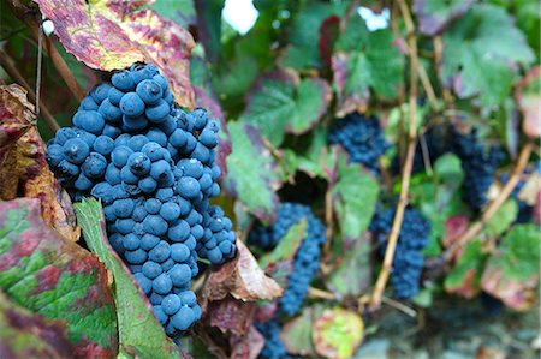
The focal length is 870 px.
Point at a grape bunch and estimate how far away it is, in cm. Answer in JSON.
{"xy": [149, 184], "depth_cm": 57.2}
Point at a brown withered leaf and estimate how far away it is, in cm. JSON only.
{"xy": [241, 280], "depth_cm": 66.1}
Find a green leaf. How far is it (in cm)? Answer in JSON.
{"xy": [483, 54], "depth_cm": 110.1}
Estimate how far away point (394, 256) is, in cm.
105.3
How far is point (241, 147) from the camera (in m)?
0.818
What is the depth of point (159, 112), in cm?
57.4
